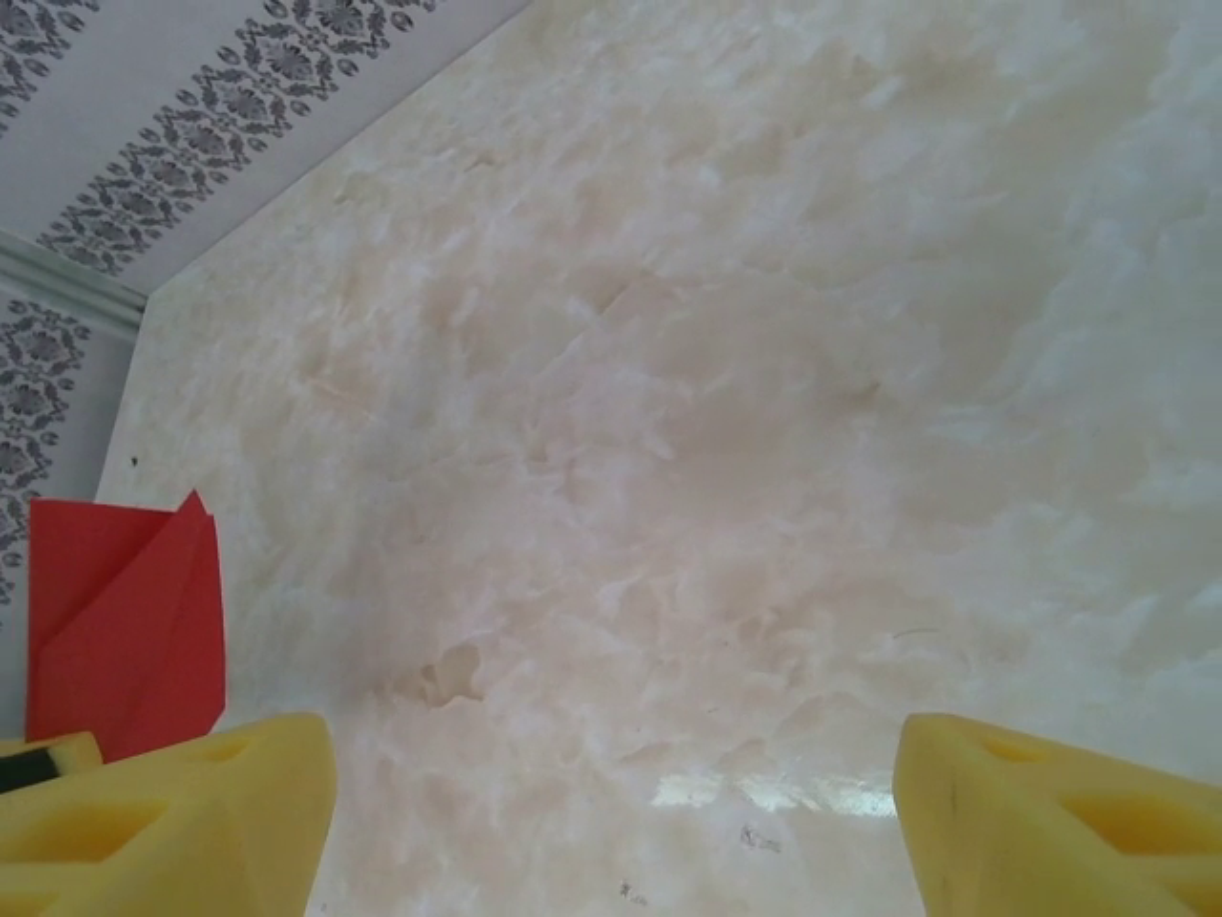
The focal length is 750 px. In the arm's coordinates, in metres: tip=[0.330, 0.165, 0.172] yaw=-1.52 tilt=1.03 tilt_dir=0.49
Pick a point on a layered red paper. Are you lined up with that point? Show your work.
Layered red paper: pixel (125, 581)
Spot straight below the gripper: (942, 783)
Offset right in the image ≈ -0.259 m
Offset up in the image ≈ 0.074 m
Image right, in the arm's axes = (cos(yaw), sin(yaw)) = (cos(-1.52), sin(-1.52)) = (0.051, -0.999)
Image up, in the arm's axes = (-sin(yaw), cos(yaw)) = (0.999, 0.051)
Move = offset right × image right + offset up × image up = -0.259 × (0.051, -0.999) + 0.074 × (0.999, 0.051) = (0.061, 0.263) m
Goal = tip + move = (0.330, 0.165) + (0.061, 0.263) = (0.391, 0.428) m
Distance to move = √(0.061² + 0.263²) = 0.270 m
Lined up (within 0.02 m)? 0.270 ≥ 0.02, so no
